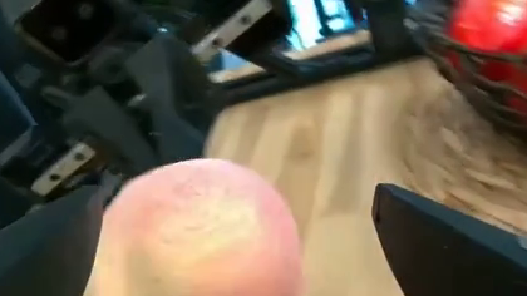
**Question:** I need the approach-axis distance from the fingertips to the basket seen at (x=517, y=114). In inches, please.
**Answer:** That'd be 7.4 in.

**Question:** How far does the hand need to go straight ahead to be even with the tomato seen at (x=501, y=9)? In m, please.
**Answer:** Roughly 0.234 m ahead of the tips.

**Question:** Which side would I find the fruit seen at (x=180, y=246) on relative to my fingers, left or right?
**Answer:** Left, as far as I can tell.

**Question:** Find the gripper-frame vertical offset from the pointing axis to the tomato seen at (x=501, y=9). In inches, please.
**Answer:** The gripper should go 1.7 in up.

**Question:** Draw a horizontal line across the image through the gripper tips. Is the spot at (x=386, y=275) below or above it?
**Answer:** The spot at (x=386, y=275) appears below the gripper tips in the image.

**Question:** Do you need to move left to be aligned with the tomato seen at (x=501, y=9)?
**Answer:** no

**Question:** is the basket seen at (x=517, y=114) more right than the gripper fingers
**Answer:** yes

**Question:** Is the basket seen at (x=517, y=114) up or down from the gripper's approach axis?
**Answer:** You'd move down.

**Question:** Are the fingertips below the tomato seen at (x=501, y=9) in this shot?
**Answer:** Yes.

